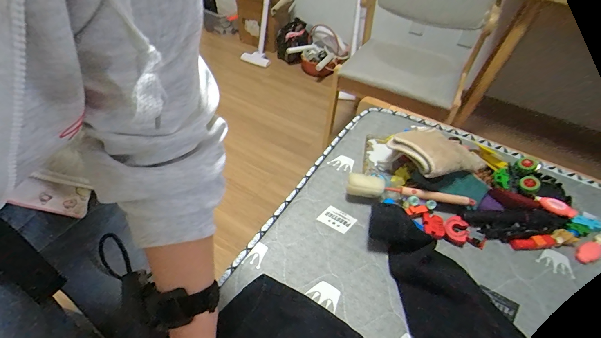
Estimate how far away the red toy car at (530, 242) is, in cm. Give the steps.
Edges: (510, 245), (556, 240)
Real span ≈ 9.3 cm
Span in the image = √((556 - 510)² + (245 - 240)²) = 46 px
Focal length ≈ 300 px
Distance from the camera = focal length × real span / span in the image = 300 × 9.3 / 46 = 60.7 cm
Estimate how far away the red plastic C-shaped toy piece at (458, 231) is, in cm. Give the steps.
Edges: (457, 215), (458, 243)
Real span ≈ 5.7 cm
Span in the image = √((458 - 457)² + (243 - 215)²) = 28 px
Distance from the camera = focal length × real span / span in the image = 300 × 5.7 / 28 = 61.1 cm
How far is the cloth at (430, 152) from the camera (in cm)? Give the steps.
Edges: (386, 143), (486, 165)
Real span ≈ 22.4 cm
Span in the image = √((486 - 386)² + (165 - 143)²) = 102 px
Distance from the camera = focal length × real span / span in the image = 300 × 22.4 / 102 = 65.9 cm
